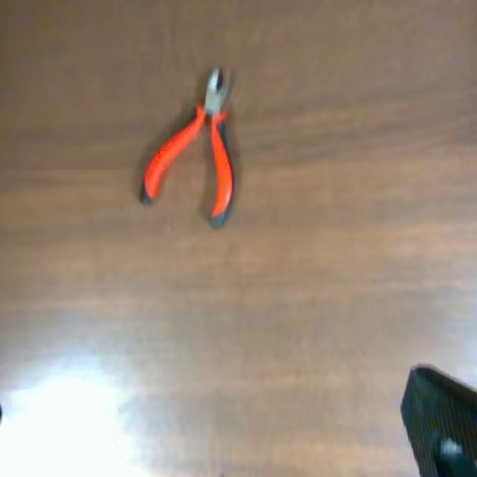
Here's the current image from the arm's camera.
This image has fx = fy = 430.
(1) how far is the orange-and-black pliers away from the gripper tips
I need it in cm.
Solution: 24.8 cm
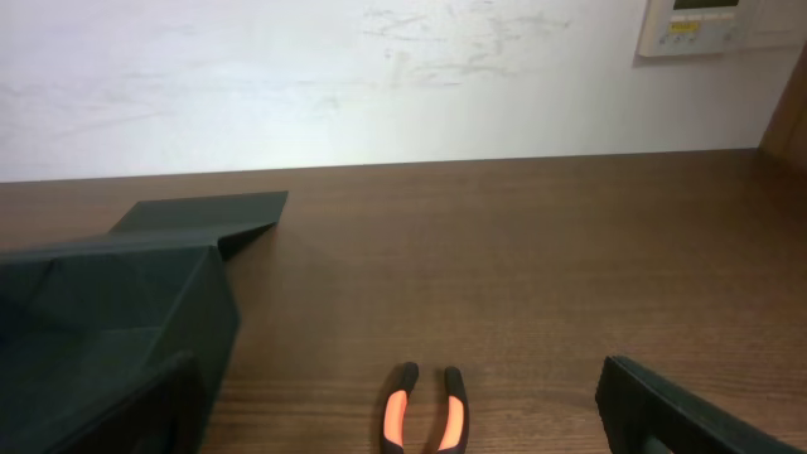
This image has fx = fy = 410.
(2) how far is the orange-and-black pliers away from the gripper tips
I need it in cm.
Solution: 17.2 cm
